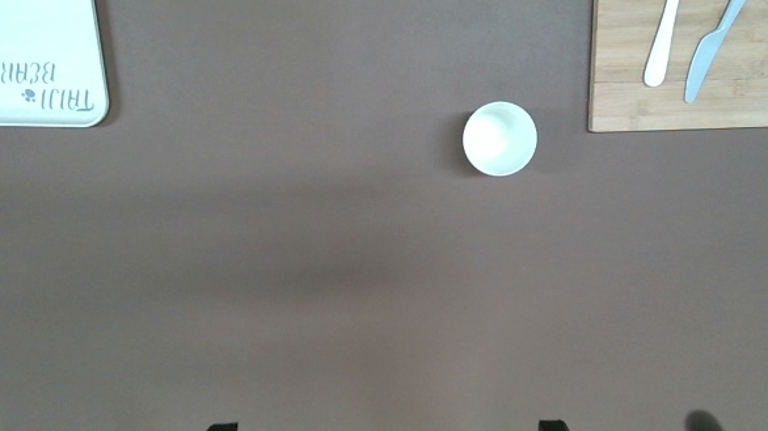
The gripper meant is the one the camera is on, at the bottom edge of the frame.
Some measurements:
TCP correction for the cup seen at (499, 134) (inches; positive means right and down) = (3.9, -5.3)
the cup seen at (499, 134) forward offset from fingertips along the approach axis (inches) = 16.2
